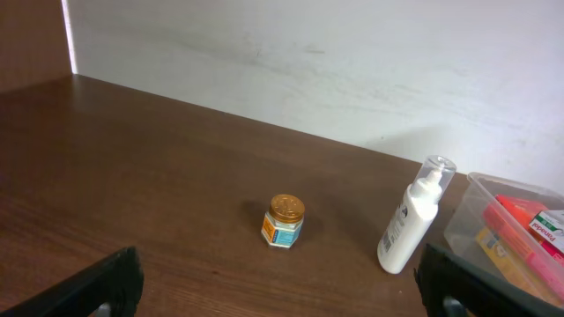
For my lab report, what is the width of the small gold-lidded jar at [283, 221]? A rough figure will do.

approx. 40 millimeters

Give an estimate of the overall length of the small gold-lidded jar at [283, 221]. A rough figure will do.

approx. 59 millimeters

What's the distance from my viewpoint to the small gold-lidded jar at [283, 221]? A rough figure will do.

approx. 311 millimeters

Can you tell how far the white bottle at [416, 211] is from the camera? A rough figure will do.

approx. 290 millimeters

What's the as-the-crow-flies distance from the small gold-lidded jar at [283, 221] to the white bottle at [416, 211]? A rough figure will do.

approx. 138 millimeters

